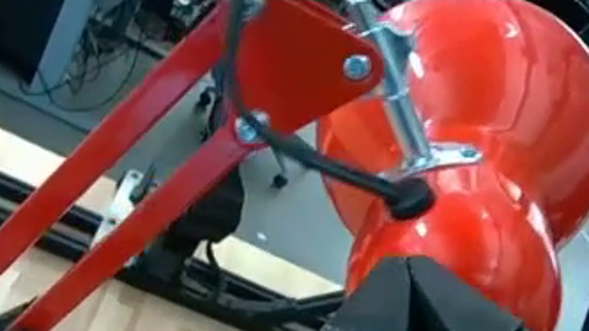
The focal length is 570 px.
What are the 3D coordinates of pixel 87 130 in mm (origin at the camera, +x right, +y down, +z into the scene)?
(-808, -137, 2369)

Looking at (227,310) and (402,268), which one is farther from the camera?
(227,310)

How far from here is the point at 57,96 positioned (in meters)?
2.44

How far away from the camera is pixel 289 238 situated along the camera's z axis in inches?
100.19

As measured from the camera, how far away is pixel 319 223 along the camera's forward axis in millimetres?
2779

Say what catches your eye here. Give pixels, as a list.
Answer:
- shade [497, 126]

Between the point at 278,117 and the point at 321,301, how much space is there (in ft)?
1.86

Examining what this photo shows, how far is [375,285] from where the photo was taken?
8.8cm

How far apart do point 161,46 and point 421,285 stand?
3.21 metres

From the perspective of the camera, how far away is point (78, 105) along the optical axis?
2473 millimetres

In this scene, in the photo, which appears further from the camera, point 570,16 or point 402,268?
point 570,16

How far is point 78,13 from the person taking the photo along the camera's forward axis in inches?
87.65

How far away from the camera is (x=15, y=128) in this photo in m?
2.16

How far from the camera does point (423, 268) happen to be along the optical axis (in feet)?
0.31

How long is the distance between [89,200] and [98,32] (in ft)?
6.83

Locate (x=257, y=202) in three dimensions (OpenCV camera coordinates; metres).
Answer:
(-0.161, 0.171, 2.645)

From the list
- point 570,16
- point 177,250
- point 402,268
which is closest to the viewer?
point 402,268

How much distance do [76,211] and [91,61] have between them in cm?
216.6
